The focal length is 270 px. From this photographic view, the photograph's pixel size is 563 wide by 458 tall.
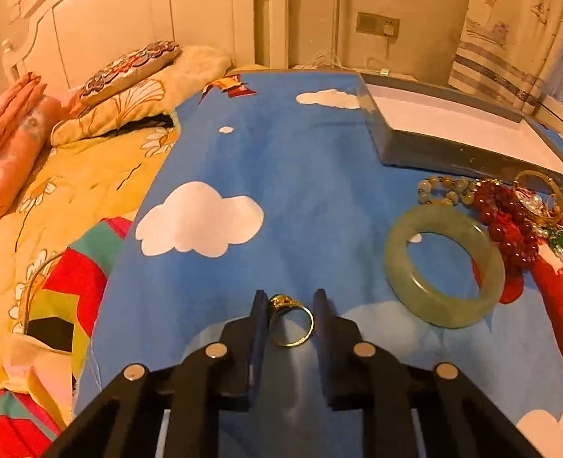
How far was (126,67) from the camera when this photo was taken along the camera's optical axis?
0.600 m

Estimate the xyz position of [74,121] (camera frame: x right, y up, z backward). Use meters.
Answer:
(-0.654, 0.338, -0.627)

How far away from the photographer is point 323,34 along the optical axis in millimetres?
850

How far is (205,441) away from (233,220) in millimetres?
131

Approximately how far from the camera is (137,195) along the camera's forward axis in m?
0.432

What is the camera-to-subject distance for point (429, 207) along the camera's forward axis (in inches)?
6.10

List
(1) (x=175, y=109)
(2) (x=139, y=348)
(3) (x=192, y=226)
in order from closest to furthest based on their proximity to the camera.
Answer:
(2) (x=139, y=348)
(3) (x=192, y=226)
(1) (x=175, y=109)

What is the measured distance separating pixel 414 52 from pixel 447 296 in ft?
3.806

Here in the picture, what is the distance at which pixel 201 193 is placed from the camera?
6.91 inches

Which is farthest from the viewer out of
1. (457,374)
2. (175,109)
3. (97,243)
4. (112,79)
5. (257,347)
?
(112,79)

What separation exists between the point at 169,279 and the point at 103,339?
0.053 metres

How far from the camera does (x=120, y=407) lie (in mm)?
53

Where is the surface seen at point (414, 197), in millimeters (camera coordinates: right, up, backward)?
(97, 23, -182)

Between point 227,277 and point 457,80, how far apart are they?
0.983 m

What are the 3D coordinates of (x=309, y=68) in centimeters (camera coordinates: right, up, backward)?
(10.1, 59.9, -89.2)

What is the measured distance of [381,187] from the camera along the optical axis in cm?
19.0

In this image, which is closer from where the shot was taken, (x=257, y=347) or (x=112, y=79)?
(x=257, y=347)

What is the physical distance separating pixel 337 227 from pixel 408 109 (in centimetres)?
23.1

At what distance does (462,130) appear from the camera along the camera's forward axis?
0.263 meters

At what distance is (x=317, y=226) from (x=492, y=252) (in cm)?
11.4

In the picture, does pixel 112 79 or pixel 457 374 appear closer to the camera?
pixel 457 374

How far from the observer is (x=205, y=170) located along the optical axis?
7.65 inches

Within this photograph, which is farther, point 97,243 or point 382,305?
point 97,243
